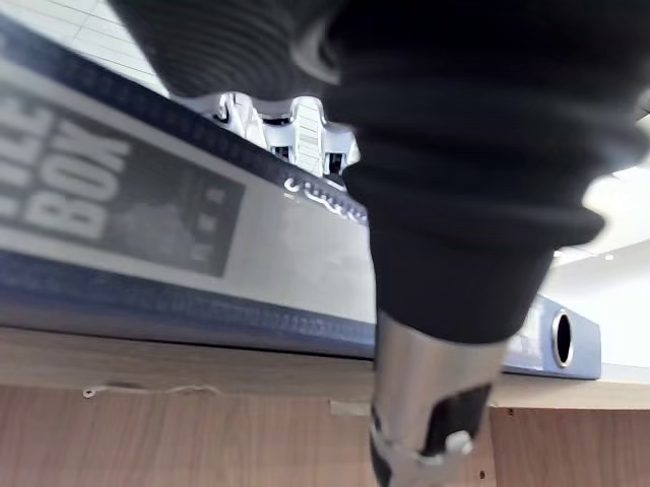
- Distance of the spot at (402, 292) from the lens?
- I'd say 2.5in.
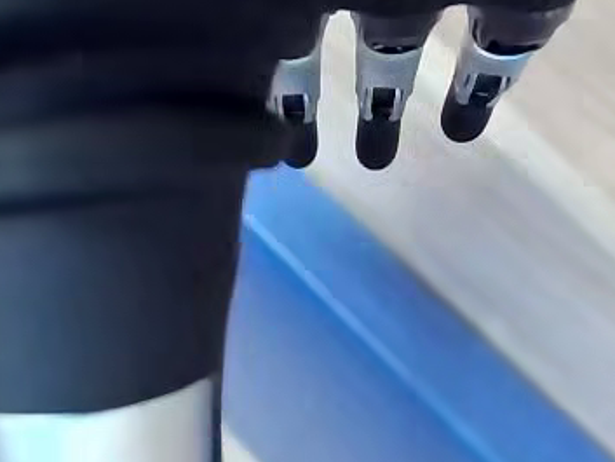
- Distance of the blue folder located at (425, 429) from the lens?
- I'd say 4.9in.
